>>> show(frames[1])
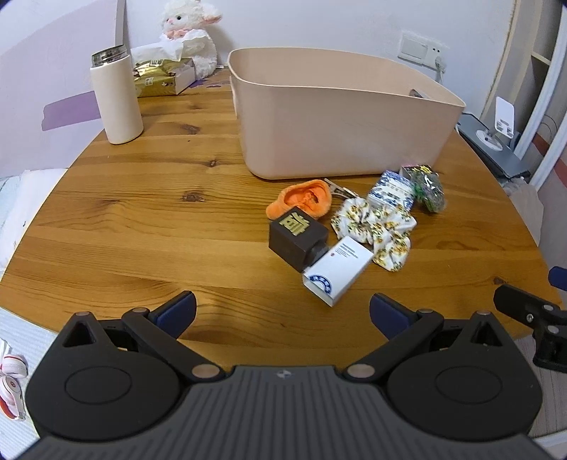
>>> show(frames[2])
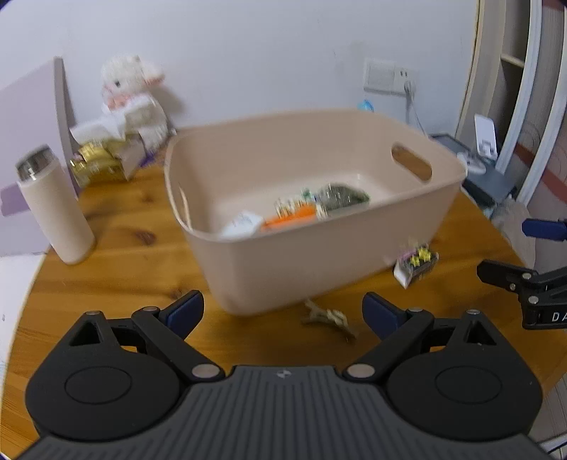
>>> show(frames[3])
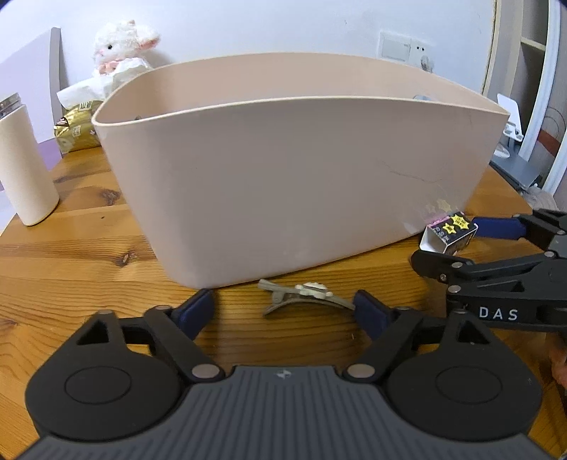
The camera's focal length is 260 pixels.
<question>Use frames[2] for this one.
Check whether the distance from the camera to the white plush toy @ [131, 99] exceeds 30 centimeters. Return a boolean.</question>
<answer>true</answer>
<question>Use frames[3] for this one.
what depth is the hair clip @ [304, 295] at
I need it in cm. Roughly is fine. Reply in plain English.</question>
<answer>15 centimeters.</answer>
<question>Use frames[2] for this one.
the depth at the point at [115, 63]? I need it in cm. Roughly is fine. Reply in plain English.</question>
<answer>Close to 38 centimeters.</answer>
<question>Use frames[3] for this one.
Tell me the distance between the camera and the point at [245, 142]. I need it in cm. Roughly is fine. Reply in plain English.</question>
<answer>I'd say 9 centimeters.</answer>
